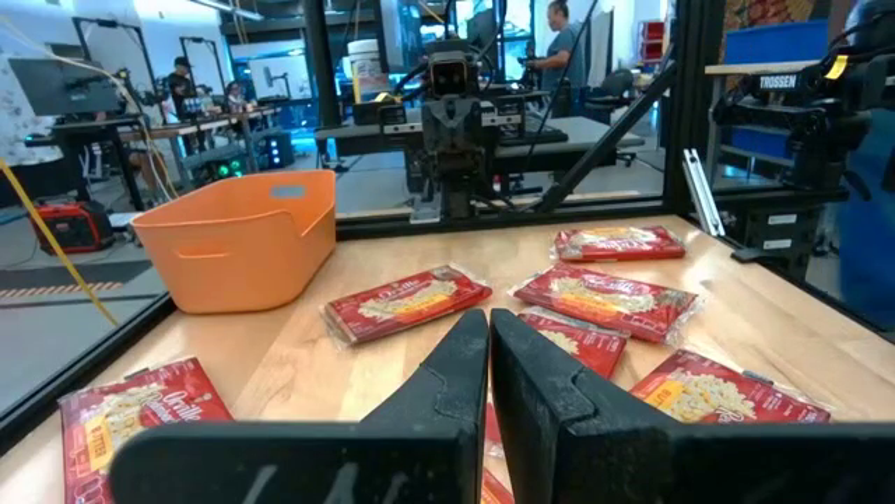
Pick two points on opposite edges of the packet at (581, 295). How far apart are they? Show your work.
True size ≈ 17.3 cm
Endpoints: (522, 282), (684, 320)
Size in pixels = √((684 - 522)² + (320 - 282)²) = 166 px
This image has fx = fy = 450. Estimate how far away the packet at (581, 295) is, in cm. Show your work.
Distance from the camera = focal length · true size / size in pixels = 450 · 17.3 / 166 = 46.9 cm
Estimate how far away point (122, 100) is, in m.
3.864
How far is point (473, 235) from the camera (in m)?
0.727
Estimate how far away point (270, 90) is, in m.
5.051
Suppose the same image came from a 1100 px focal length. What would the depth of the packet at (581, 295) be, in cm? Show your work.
Distance from the camera = focal length · true size / size in pixels = 1100 · 17.3 / 166 = 114.6 cm
